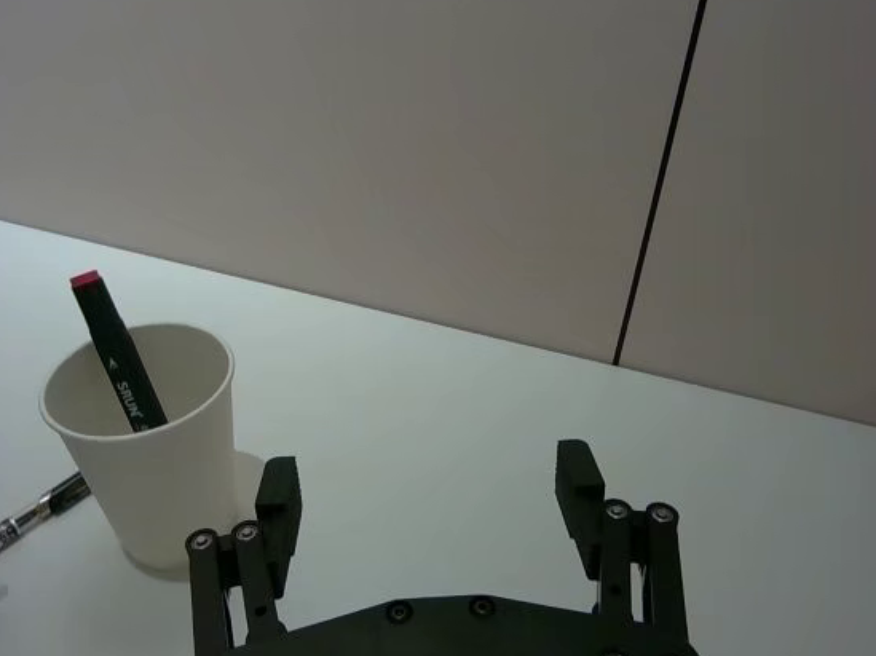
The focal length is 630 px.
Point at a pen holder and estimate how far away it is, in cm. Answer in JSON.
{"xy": [163, 482], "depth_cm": 29.4}
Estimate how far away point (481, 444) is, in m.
0.427
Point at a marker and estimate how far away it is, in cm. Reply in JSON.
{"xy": [114, 342], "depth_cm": 31.9}
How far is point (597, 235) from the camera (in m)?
0.445
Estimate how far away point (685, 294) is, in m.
0.442
